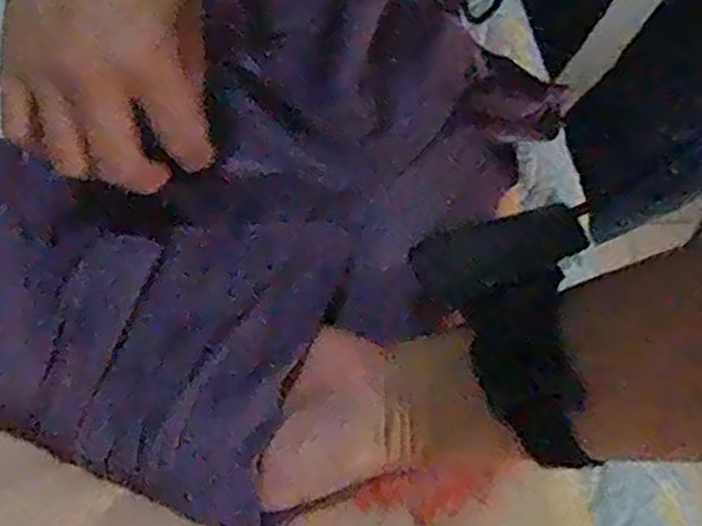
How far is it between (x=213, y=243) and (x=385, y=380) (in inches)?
4.36

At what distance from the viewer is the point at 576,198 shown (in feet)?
1.904

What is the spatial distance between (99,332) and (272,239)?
0.098 m

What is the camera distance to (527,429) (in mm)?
316

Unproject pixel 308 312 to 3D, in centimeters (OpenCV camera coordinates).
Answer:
(-2.2, 2.3, 35.6)

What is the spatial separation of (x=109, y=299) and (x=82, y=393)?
0.047m

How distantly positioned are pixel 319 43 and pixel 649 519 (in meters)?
0.330

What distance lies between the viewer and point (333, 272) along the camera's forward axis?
36.5 centimetres

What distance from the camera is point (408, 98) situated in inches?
16.70

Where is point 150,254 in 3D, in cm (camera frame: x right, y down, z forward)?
(-10.3, -0.4, 36.2)

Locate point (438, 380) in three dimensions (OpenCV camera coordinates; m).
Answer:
(0.036, 0.051, 0.333)

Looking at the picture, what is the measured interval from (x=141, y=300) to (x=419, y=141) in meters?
0.176

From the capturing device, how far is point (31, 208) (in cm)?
35.1

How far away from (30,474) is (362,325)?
170 millimetres

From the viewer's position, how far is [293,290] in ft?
1.184

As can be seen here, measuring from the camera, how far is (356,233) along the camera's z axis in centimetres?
37.8

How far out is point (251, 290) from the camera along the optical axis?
1.184 ft

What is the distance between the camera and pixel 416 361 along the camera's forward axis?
1.105 ft
